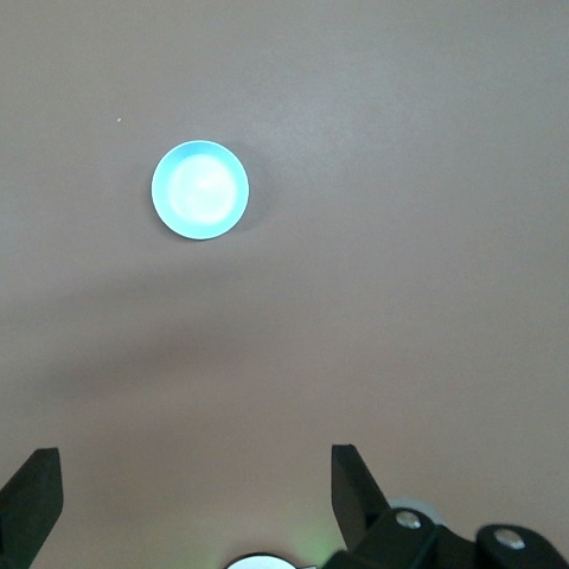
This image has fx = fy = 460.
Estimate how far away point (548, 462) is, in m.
0.681
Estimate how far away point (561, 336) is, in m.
0.642
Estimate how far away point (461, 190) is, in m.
0.604
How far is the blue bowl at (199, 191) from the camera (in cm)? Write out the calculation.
Physical span ≈ 12.3 cm
Opposite edges: (165, 155), (235, 225)
Span in pixels = √((235 - 165)² + (225 - 155)²) = 99 px
Depth = focal length · physical span / span in pixels = 460 · 12.3 / 99 = 57.2 cm
